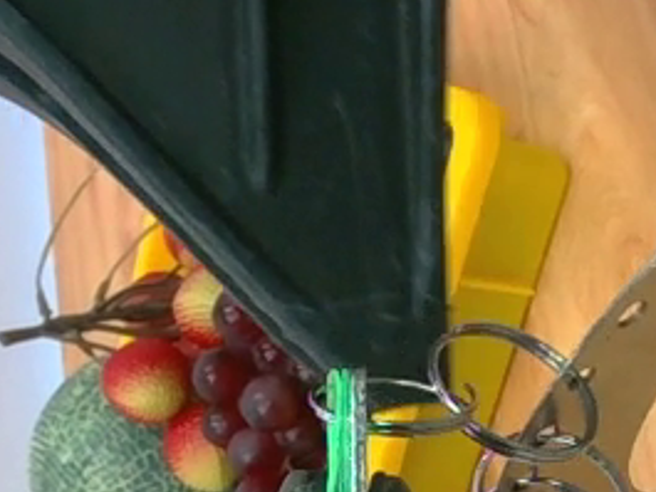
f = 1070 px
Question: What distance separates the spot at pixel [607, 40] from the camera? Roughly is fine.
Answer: 0.40 m

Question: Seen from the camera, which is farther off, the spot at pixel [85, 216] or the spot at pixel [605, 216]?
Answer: the spot at pixel [85, 216]

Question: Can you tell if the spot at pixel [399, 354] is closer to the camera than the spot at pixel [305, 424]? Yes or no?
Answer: yes

